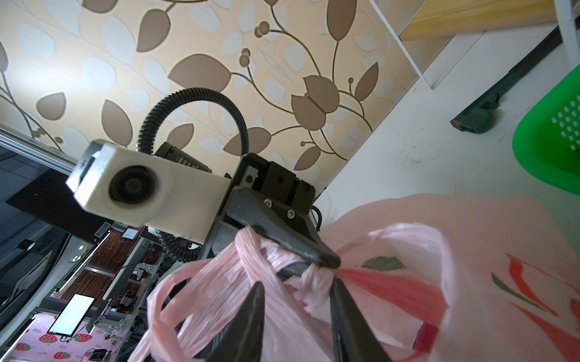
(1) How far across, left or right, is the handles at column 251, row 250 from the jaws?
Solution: Left by 2.4 cm.
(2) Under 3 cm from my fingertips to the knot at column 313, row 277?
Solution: Yes.
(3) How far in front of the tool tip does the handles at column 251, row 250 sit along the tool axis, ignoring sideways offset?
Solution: 2.2 cm.
